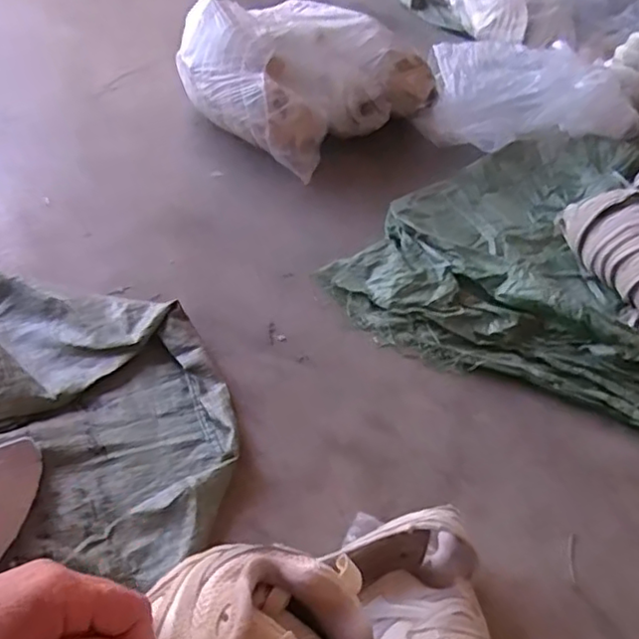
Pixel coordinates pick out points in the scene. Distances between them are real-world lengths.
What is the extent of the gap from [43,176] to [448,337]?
2.742 feet

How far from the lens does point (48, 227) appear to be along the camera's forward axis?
1176mm

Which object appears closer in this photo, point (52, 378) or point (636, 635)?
point (636, 635)

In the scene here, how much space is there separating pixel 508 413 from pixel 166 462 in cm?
52.4

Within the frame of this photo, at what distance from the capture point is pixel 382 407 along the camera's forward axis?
39.06 inches

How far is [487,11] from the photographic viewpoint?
6.216 ft

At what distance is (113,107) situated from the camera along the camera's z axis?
148.7 cm

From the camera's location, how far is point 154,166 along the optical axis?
1355 millimetres

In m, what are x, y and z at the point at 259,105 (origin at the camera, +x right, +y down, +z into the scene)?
(-0.119, -0.419, 1.300)

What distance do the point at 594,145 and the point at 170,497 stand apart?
1.261m

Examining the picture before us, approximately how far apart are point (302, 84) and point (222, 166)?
0.231 m

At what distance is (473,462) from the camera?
0.954 m

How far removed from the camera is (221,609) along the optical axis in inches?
12.92

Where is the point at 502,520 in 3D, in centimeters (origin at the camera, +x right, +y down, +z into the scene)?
(25.2, 27.8, 90.0)

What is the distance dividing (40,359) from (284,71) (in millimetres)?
741

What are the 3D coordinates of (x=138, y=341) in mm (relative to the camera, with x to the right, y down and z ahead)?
(-280, 34, 997)

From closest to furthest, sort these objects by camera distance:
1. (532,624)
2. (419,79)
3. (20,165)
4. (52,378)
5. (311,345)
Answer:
(532,624)
(52,378)
(311,345)
(20,165)
(419,79)

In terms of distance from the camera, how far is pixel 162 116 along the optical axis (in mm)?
1470

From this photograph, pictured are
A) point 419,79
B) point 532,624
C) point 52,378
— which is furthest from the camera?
point 419,79

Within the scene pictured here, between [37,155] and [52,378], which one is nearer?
[52,378]

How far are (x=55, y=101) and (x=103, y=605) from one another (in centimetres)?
137.7

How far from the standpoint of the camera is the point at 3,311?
101.6 centimetres

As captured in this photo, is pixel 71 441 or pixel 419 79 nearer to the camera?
pixel 71 441
